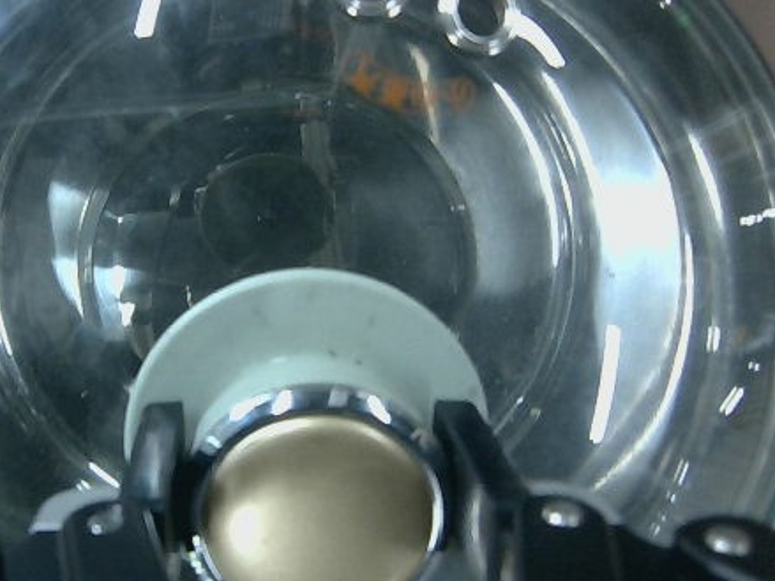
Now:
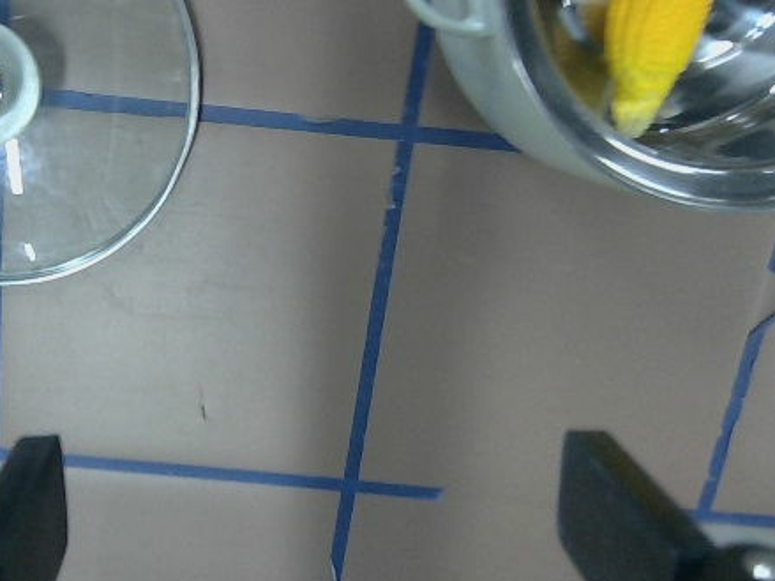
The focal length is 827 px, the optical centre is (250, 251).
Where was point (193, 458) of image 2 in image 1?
out of view
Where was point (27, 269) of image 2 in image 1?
out of view
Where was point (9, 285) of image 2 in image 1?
out of view
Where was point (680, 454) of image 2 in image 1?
out of view
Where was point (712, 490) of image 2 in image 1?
out of view
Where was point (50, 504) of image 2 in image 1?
on the gripper
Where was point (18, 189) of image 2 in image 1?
out of view
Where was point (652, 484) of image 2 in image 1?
on the gripper
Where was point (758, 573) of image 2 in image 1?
on the gripper
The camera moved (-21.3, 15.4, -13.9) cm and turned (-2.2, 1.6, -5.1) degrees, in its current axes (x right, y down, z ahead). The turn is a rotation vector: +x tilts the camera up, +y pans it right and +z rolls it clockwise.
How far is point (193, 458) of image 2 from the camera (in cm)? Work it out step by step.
Match in image 1: out of view, so can't triangulate
Depth by eye ≈ 54.7 cm
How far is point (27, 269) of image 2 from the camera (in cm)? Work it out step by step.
Match in image 1: out of view, so can't triangulate
Depth by eye ≈ 51.2 cm
